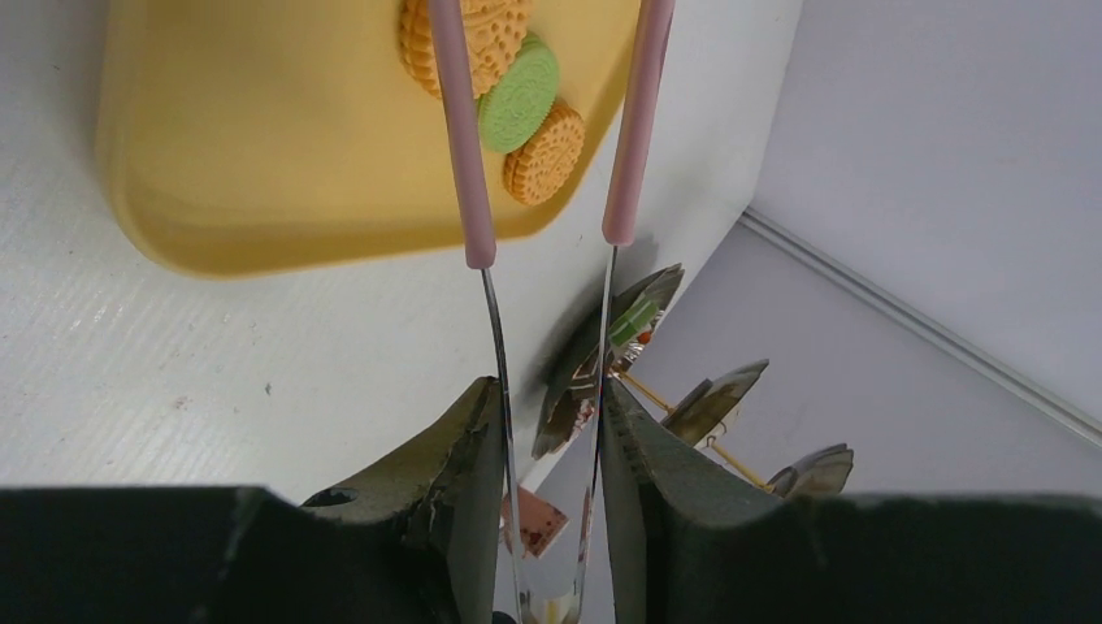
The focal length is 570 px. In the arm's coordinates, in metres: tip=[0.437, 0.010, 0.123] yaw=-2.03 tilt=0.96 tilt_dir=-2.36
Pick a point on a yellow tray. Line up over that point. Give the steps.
Yellow tray: pixel (273, 135)
Spot straight below the gripper: (296, 202)
Gap right in the picture: about 0.005 m, ignoring height (the point only appears left of the landing spot because of the viewpoint)
Gap up in the picture: about 0.025 m
Picture right, in the arm's axes = (cos(yaw), sin(yaw)) = (cos(-2.03), sin(-2.03)) = (-0.443, -0.896)
Picture up, in the arm's axes = (-sin(yaw), cos(yaw)) = (0.896, -0.443)
Move = gap right * picture right + gap up * picture up = 0.005 * (-0.443, -0.896) + 0.025 * (0.896, -0.443) = (0.020, -0.016) m
New position = tip + move = (0.437, 0.010) + (0.020, -0.016) = (0.457, -0.006) m
Length of the move = sqrt(0.020^2 + (-0.016)^2) = 0.026 m
Lined up before the move (within 0.02 m)? 0.026 >= 0.02, so no
